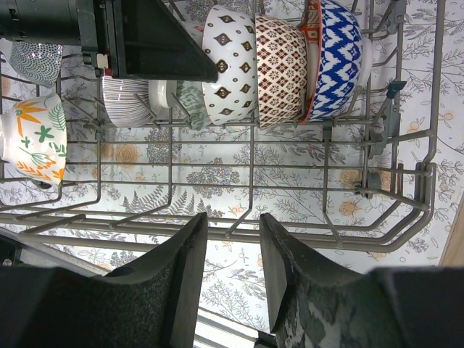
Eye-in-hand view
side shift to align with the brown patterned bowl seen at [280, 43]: Right: 40 mm.
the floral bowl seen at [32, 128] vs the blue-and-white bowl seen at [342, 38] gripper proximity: The blue-and-white bowl.
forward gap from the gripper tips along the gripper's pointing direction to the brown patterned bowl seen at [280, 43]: 166 mm.
